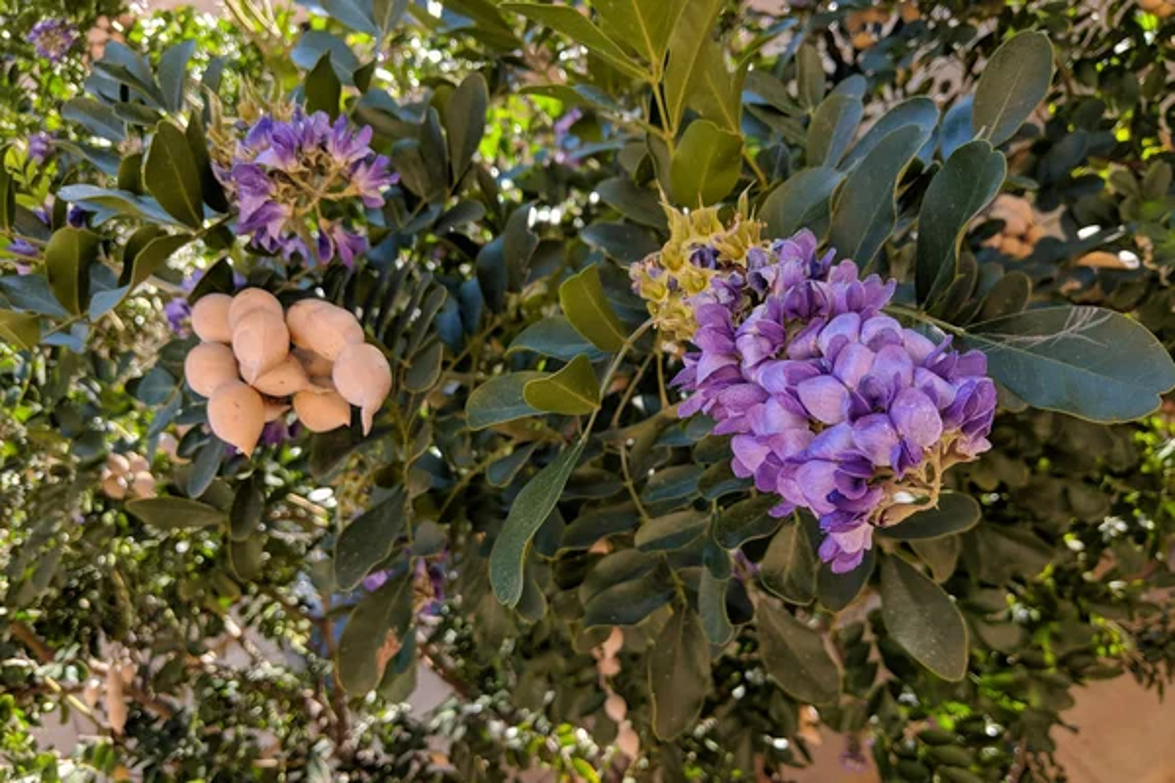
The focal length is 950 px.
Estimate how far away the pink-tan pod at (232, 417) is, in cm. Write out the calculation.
Endpoints: (239, 381), (240, 452)
Actual size ~ 3.1 cm
Size in the image = sqrt((240 - 239)**2 + (452 - 381)**2) = 71 px
Depth = focal length * actual size / size in the image = 950 * 3.1 / 71 = 41.5 cm
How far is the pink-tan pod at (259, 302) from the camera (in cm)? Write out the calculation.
Endpoints: (227, 312), (283, 312)
Actual size ~ 2.5 cm
Size in the image = 283 - 227 = 56 px
Depth = focal length * actual size / size in the image = 950 * 2.5 / 56 = 42.4 cm
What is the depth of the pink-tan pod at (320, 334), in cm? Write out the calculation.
Endpoints: (287, 310), (363, 342)
Actual size ~ 3.8 cm
Size in the image = sqrt((363 - 287)**2 + (342 - 310)**2) = 82 px
Depth = focal length * actual size / size in the image = 950 * 3.8 / 82 = 44.0 cm
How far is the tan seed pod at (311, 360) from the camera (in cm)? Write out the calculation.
Endpoints: (290, 352), (331, 374)
Actual size ~ 2.2 cm
Size in the image = sqrt((331 - 290)**2 + (374 - 352)**2) = 47 px
Depth = focal length * actual size / size in the image = 950 * 2.2 / 47 = 44.5 cm
